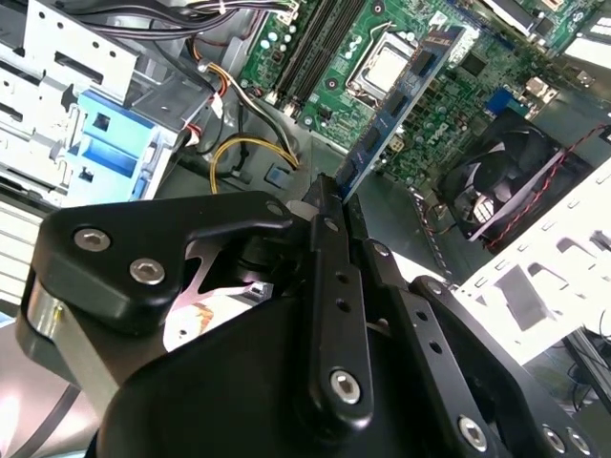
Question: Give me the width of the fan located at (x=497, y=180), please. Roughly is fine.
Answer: 0.09 metres.

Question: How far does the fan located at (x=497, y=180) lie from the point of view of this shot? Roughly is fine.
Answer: 0.30 metres.

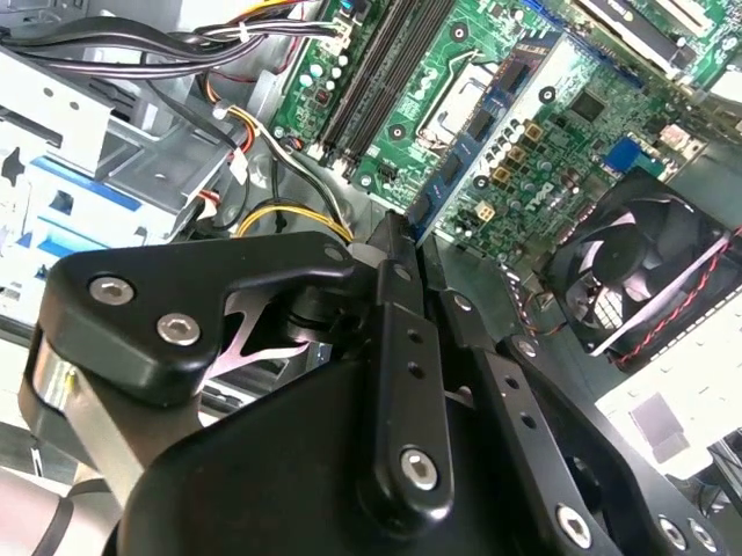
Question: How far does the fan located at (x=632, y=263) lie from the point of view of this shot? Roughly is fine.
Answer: 0.26 metres.

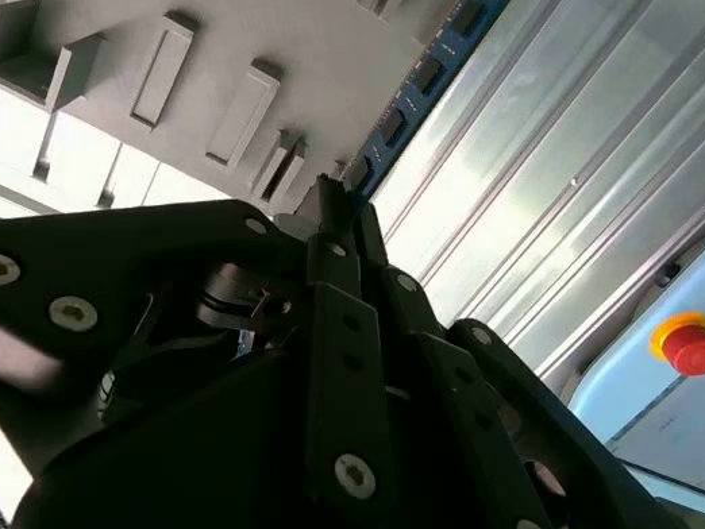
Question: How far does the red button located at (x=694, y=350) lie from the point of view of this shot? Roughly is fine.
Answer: 0.30 metres.

